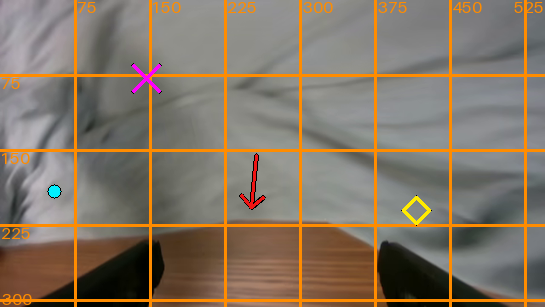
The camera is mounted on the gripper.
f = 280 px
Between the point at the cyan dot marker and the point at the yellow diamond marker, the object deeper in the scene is the point at the cyan dot marker.
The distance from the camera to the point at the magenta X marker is 27.8 cm.
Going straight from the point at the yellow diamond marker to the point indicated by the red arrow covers 13.4 cm.
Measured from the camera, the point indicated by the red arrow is 24.9 cm away.
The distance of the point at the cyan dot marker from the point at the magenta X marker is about 19.2 cm.
